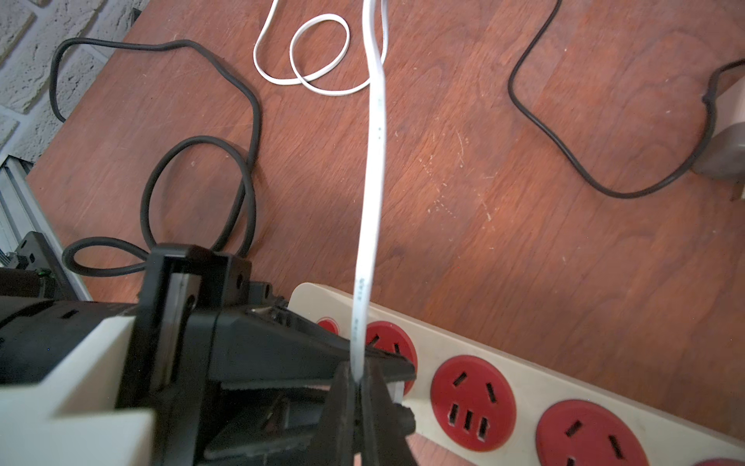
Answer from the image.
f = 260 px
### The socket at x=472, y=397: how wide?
3.6 cm

